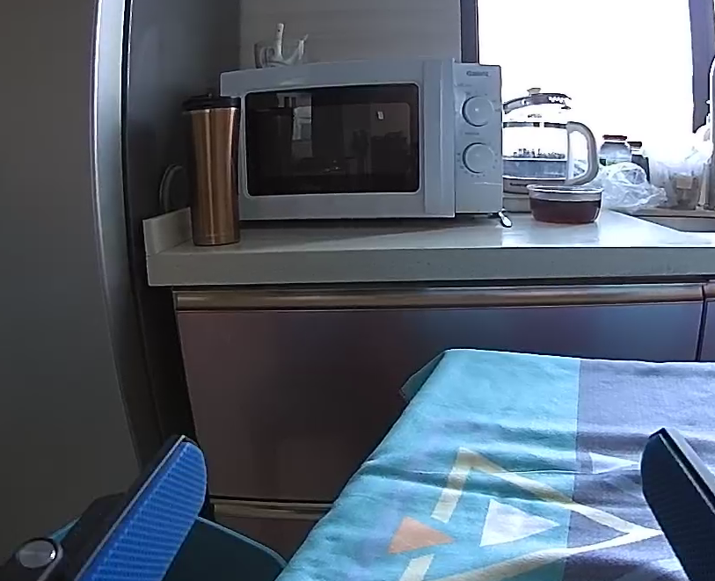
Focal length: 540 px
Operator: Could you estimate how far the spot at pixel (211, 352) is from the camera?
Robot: The camera is 70.1 cm from the spot at pixel (211, 352).
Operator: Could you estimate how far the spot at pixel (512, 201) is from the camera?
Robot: The camera is 99.3 cm from the spot at pixel (512, 201).
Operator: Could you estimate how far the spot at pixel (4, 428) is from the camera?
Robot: The camera is 65.1 cm from the spot at pixel (4, 428).
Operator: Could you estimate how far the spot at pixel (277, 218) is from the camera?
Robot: The camera is 85.3 cm from the spot at pixel (277, 218).
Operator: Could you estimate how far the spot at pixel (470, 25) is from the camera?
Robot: The camera is 118.4 cm from the spot at pixel (470, 25).
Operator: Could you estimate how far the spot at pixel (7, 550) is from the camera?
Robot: The camera is 71.7 cm from the spot at pixel (7, 550).
